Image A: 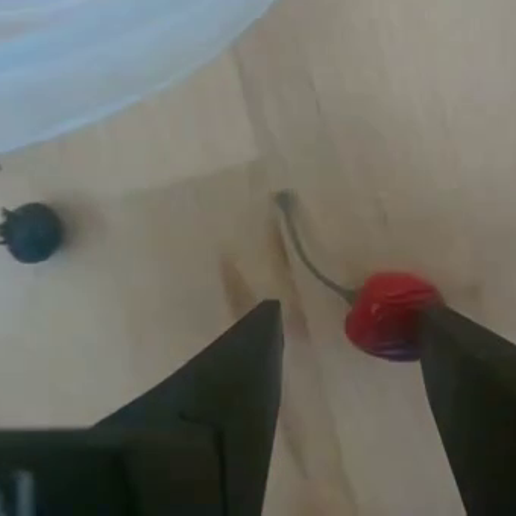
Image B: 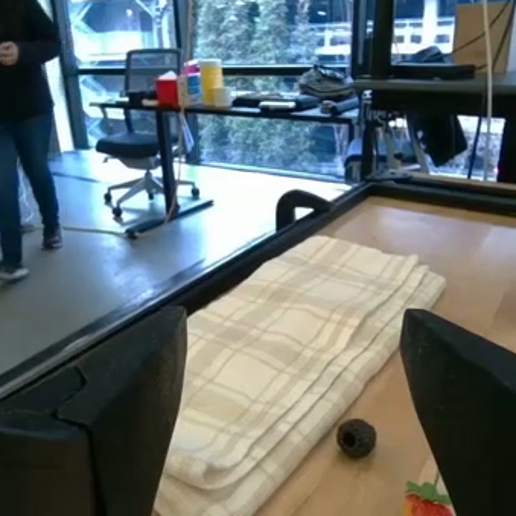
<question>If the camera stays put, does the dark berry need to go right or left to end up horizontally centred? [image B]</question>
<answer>left</answer>
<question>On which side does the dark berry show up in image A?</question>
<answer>left</answer>
